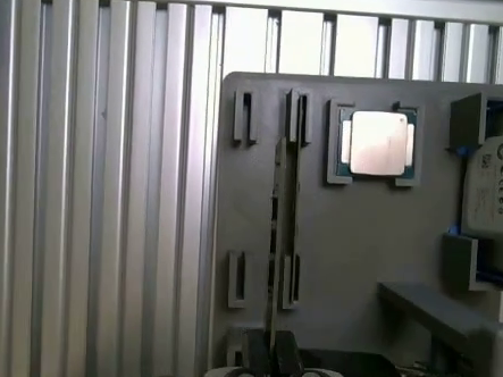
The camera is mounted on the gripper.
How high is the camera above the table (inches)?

About 12.5 in

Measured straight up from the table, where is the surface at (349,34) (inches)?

About 0.0 in

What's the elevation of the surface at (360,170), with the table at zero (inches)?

About 0.7 in

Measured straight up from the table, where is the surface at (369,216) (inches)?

About 0.0 in

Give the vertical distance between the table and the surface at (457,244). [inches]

About 0.8 in

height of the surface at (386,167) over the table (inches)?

About 0.6 in

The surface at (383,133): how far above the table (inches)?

About 0.7 in

